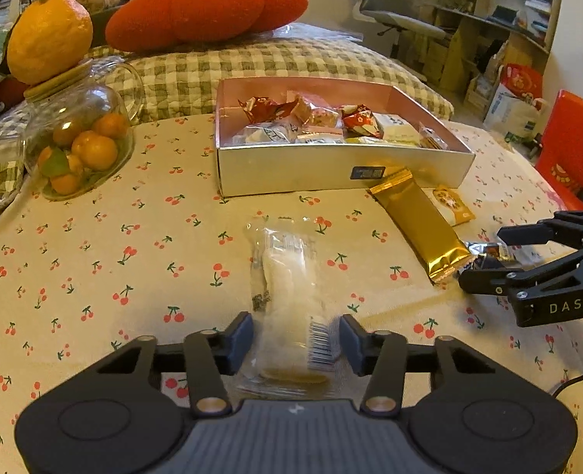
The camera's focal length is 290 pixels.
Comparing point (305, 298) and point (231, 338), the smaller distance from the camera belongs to point (231, 338).
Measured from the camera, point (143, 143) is 0.29 m away.
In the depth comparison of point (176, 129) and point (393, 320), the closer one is point (393, 320).
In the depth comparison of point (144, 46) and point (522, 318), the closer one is point (522, 318).
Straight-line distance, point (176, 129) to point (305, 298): 0.28 m.
